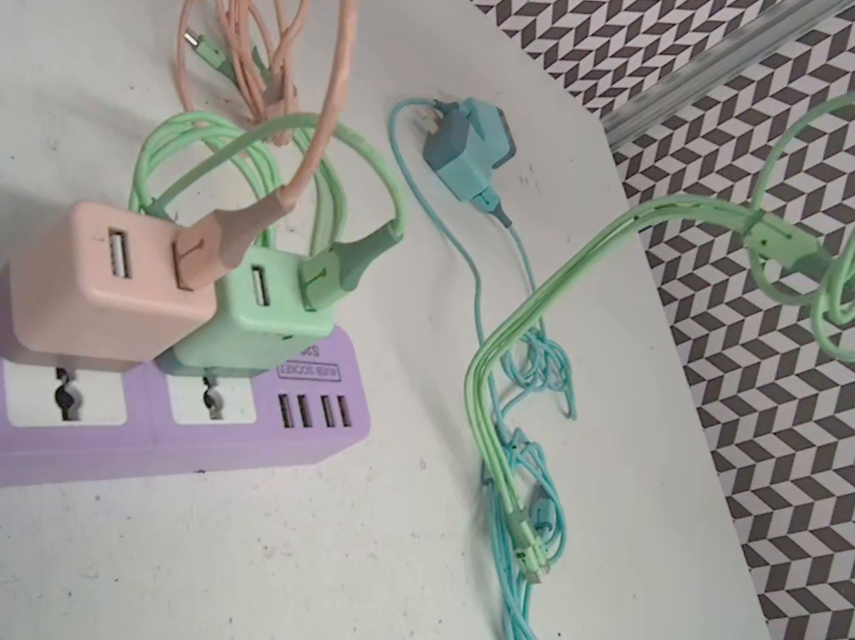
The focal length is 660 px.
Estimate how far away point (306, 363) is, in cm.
27.0
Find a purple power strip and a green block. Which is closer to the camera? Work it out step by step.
Purple power strip: at (308, 400), depth ≈ 26.2 cm
Green block: at (261, 329), depth ≈ 19.8 cm
Comparison: 19.8 < 26.2
Closer: green block
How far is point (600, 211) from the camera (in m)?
0.73
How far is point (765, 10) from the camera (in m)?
0.77
